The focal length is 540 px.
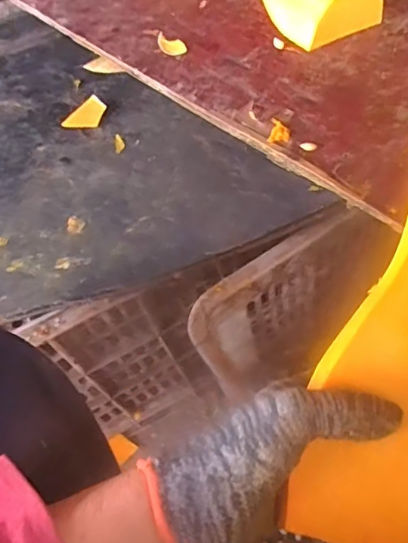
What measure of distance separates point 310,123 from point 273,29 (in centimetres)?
13.0

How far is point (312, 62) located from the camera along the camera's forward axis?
0.492 metres

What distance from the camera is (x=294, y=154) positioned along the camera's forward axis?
432mm

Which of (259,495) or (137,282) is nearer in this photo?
(259,495)

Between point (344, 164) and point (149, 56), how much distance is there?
0.227m

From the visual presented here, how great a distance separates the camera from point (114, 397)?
0.632m

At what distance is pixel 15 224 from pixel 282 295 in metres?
0.259

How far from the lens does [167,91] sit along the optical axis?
1.673ft

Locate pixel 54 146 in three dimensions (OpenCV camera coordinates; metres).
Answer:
(-0.147, -0.125, 0.572)

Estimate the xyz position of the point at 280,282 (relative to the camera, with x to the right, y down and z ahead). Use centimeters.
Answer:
(7.3, 1.0, 50.4)

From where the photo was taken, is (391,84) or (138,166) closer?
(391,84)

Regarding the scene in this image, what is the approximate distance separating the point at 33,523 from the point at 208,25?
0.465 meters

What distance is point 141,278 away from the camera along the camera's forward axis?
46.2cm

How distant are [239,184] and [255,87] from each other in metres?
0.086

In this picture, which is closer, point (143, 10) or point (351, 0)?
point (351, 0)

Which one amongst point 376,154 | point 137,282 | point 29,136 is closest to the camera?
point 376,154

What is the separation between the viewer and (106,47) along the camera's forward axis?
55.0 cm

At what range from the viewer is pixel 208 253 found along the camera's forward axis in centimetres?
45.5

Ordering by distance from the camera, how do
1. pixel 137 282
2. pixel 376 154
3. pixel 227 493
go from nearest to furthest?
pixel 227 493 < pixel 376 154 < pixel 137 282

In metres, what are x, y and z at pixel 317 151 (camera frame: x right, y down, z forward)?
(0.092, -0.096, 0.431)

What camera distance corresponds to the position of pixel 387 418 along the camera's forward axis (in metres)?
0.271

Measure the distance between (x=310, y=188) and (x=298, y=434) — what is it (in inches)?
10.57

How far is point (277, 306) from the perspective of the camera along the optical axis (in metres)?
0.552
